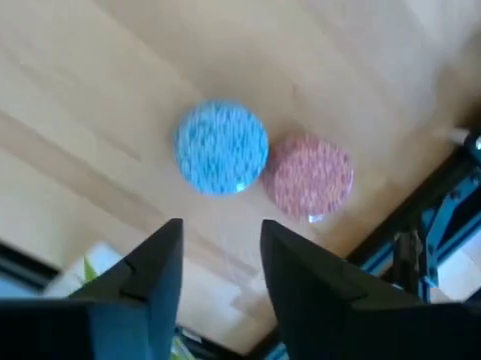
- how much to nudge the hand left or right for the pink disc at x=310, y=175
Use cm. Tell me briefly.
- Around 6.9cm to the right.
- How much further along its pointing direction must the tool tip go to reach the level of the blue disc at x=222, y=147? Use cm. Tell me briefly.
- Around 10.4cm to go.
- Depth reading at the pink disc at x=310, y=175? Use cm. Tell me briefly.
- Approximately 22.5cm.
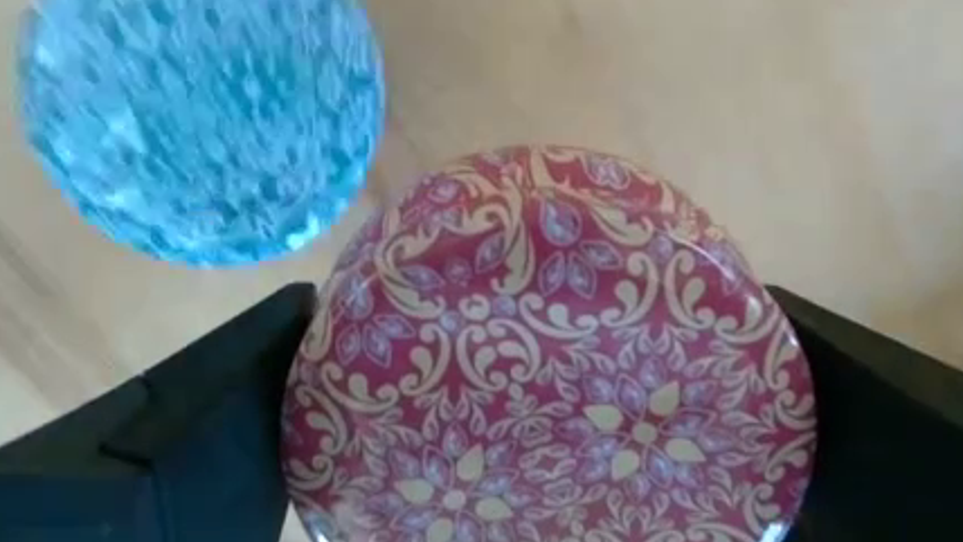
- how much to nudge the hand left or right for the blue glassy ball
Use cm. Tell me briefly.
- Around 5.6cm to the left.
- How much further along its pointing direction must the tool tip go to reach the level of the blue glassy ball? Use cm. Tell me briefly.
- Around 2.3cm to go.
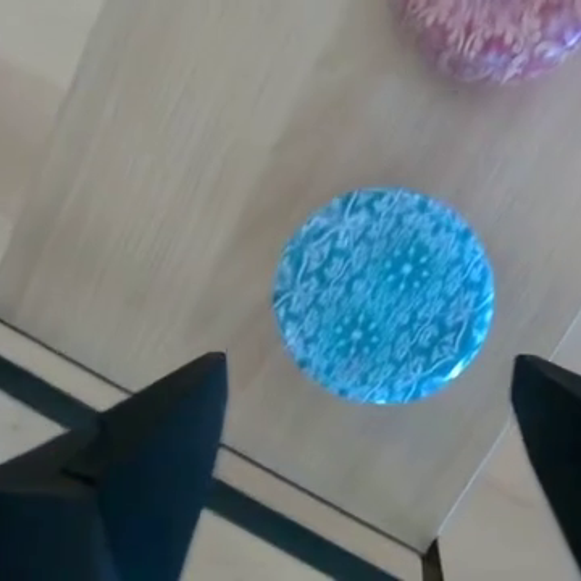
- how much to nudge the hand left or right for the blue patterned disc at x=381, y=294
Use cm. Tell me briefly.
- Around 0.4cm to the right.
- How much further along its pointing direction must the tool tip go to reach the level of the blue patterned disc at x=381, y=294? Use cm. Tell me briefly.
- Around 3.8cm to go.
